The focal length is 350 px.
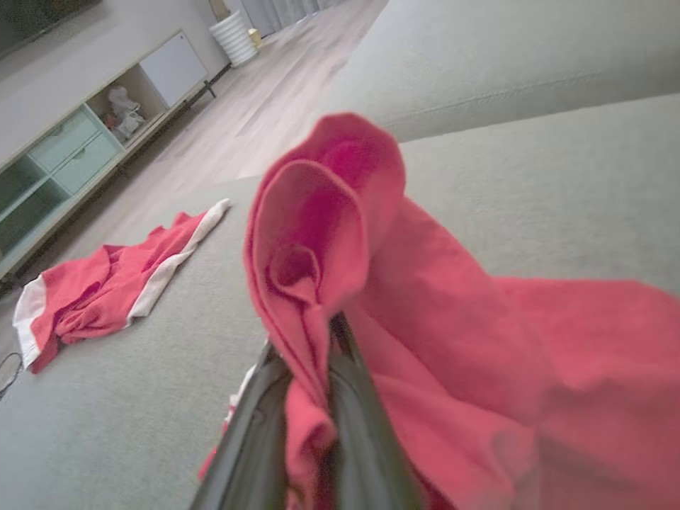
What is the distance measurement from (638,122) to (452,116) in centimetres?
24.6

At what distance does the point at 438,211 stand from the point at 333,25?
3018 millimetres

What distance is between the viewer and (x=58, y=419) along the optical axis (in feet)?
0.975

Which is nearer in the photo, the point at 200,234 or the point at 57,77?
the point at 200,234

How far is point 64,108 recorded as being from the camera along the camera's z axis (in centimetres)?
202.9

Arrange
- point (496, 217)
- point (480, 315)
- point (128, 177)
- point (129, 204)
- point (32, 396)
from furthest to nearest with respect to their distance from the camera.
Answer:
1. point (128, 177)
2. point (129, 204)
3. point (32, 396)
4. point (496, 217)
5. point (480, 315)

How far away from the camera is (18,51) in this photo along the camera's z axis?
182.1cm

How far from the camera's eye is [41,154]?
1.690 metres

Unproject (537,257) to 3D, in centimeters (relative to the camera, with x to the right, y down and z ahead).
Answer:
(11.3, 0.2, 21.1)

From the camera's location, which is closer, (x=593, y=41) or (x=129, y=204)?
(x=593, y=41)

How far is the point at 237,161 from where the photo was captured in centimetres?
161.8

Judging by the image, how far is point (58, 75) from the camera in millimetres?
2004

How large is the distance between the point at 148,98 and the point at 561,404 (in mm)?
2856

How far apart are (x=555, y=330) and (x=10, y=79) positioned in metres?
2.709

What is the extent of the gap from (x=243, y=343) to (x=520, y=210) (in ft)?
0.705

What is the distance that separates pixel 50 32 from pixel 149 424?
109.35 inches

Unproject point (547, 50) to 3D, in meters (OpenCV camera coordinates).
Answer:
(0.248, -0.245, 0.452)

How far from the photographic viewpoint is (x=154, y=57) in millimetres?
2267

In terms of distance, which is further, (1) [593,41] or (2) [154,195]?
(2) [154,195]

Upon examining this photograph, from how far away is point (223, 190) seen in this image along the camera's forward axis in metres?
0.519

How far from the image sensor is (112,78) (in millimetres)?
2101

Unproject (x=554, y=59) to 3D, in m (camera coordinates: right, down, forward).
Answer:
(0.251, -0.229, 0.442)

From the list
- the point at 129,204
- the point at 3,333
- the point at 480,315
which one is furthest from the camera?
the point at 129,204
